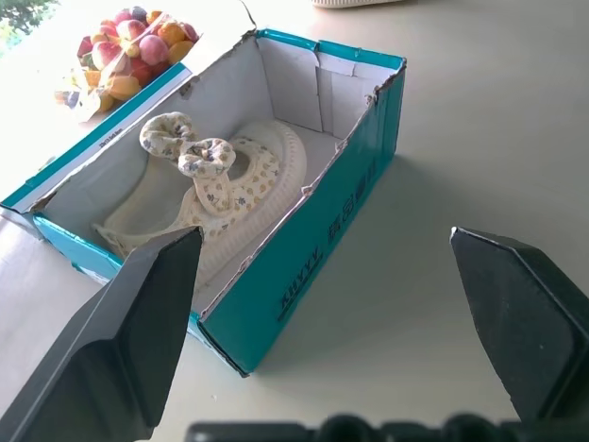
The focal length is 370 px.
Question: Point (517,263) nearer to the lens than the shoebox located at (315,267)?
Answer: Yes.

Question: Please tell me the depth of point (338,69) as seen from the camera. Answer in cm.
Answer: 27.8 cm.

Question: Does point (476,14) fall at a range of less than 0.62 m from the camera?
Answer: Yes.

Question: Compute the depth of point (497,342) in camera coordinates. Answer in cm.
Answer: 8.0 cm.

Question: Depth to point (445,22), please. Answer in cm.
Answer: 41.8 cm.

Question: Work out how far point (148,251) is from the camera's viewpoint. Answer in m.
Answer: 0.078 m.

